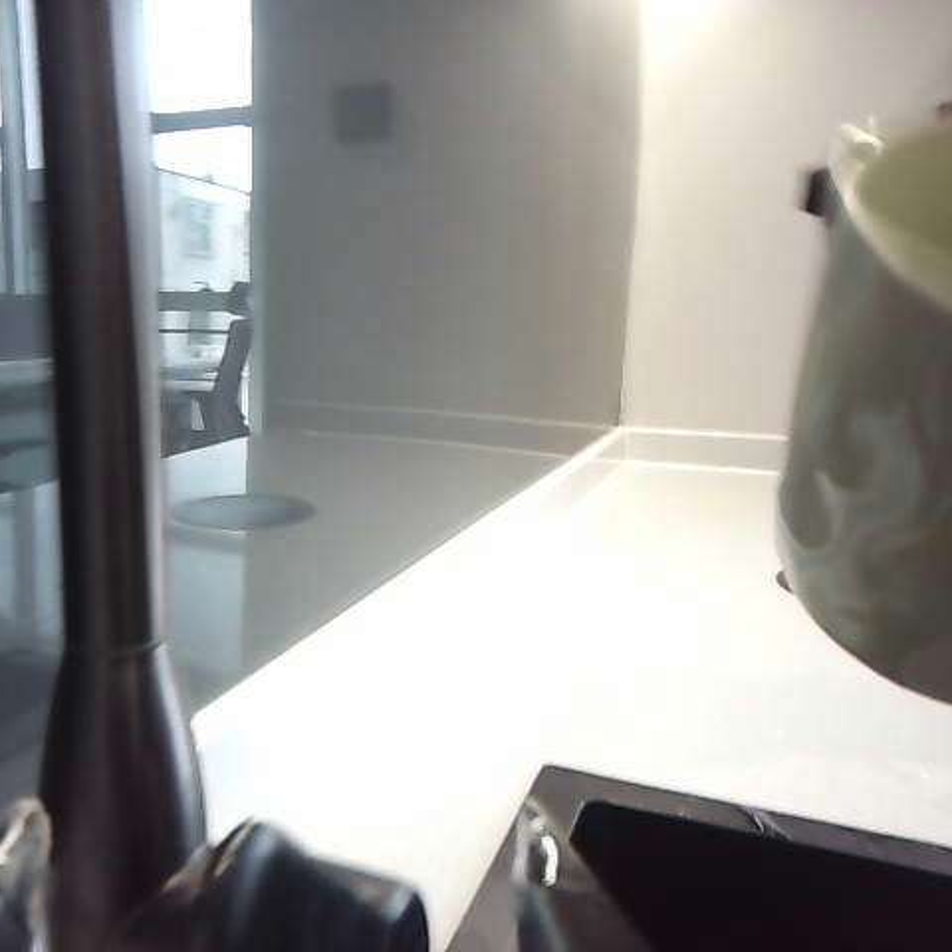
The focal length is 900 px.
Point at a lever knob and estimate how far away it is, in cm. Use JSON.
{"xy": [308, 909], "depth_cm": 14.7}
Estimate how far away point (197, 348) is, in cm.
39.3
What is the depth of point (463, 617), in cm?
67.0
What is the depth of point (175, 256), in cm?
37.5
